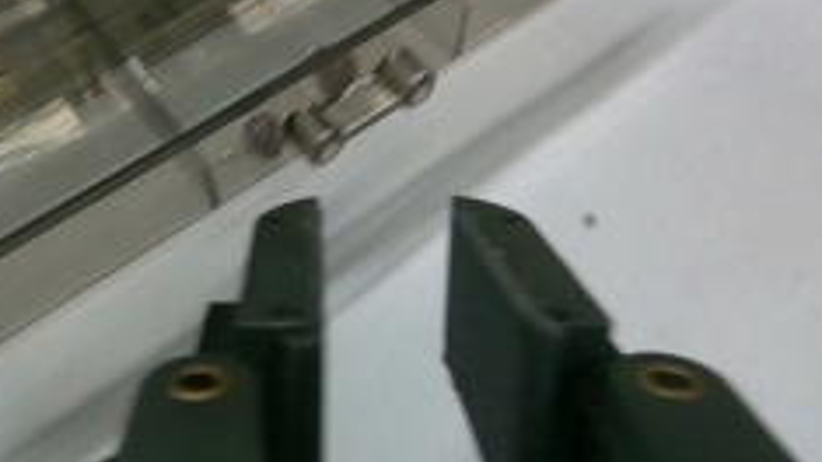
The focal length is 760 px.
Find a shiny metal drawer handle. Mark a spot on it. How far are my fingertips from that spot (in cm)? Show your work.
Where the fingertips would meet: at (389, 261), depth: about 11.4 cm
Shiny metal drawer handle: at (393, 89), depth: about 16.9 cm
Ahead = object depth - fingertip depth = 16.9 - 11.4 = 5.5 cm
Right of the fingertips: about 0.6 cm
Down from the fingertips: about -3.4 cm
Total distance = sqrt(ahead^2 + right^2 + down^2) = sqrt(5.5^2 + 0.6^2 + (-3.4)^2) = 6.5 cm
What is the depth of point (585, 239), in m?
0.197
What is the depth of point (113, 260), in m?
0.163
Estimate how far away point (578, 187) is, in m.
0.206
